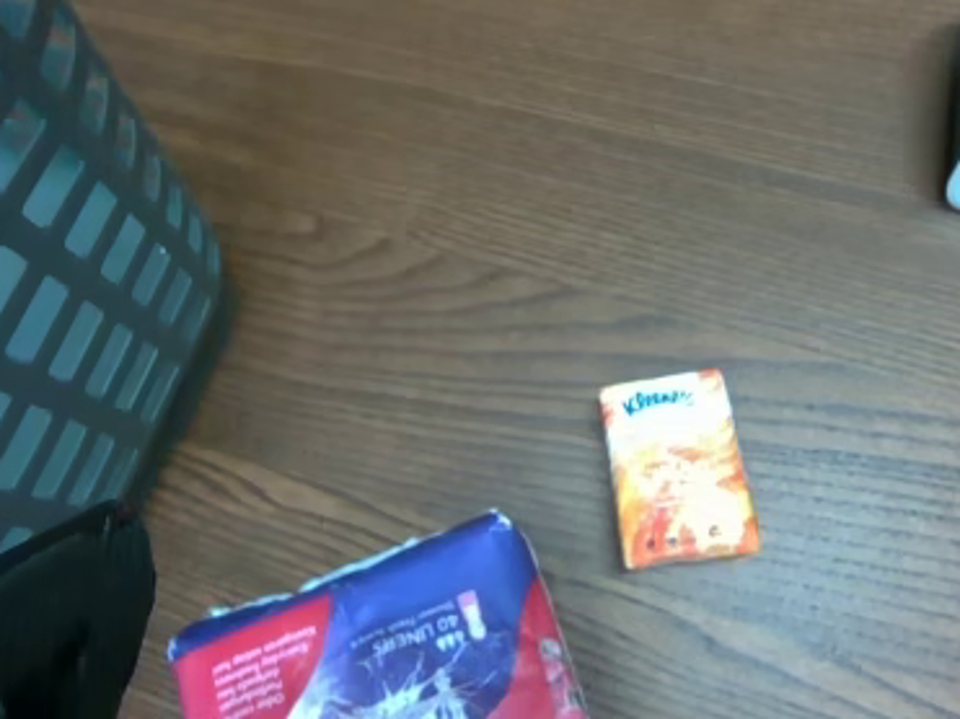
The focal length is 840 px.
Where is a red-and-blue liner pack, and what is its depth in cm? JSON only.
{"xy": [412, 637], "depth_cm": 29.3}
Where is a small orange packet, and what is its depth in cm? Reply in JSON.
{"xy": [671, 443], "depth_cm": 34.2}
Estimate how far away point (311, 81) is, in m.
0.467
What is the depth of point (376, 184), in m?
0.436
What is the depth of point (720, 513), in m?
0.330
